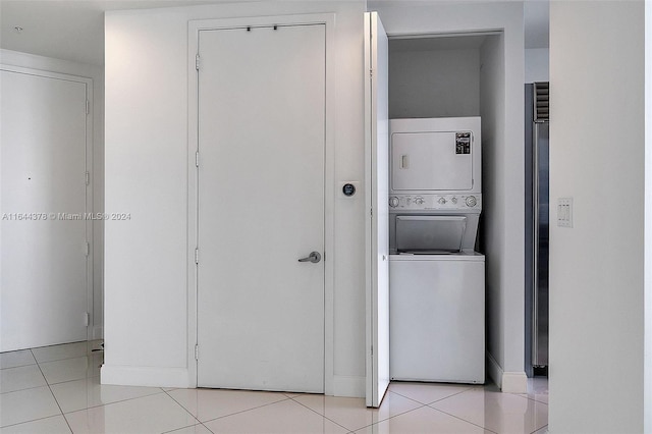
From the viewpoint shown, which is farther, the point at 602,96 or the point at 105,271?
the point at 105,271

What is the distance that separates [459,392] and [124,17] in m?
3.21

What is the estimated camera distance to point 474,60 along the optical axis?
13.1 feet

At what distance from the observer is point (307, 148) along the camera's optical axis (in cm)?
315

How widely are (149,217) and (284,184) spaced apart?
0.92 meters

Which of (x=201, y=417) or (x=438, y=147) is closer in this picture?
(x=201, y=417)

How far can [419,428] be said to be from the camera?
2.62 meters

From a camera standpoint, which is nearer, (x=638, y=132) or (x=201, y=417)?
(x=638, y=132)

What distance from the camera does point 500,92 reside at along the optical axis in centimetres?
329

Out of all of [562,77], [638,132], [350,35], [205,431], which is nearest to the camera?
[638,132]

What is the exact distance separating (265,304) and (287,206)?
627 millimetres

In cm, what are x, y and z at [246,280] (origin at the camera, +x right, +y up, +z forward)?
(-50, -40, 321)

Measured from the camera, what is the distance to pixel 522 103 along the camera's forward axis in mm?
3176

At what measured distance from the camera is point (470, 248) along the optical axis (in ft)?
12.1

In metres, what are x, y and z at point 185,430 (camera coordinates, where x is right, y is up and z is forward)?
(-0.71, -1.08, 2.59)

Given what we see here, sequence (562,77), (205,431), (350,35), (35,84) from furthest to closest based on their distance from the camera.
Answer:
(35,84)
(350,35)
(205,431)
(562,77)

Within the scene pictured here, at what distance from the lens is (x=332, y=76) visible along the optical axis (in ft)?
10.2

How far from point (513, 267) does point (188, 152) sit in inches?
85.8

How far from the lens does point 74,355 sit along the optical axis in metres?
4.04

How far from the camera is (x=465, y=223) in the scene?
11.5 ft

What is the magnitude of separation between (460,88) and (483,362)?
208 centimetres

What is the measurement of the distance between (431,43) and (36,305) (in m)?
3.82

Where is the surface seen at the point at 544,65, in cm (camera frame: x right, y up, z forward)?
(177, 123, 414)
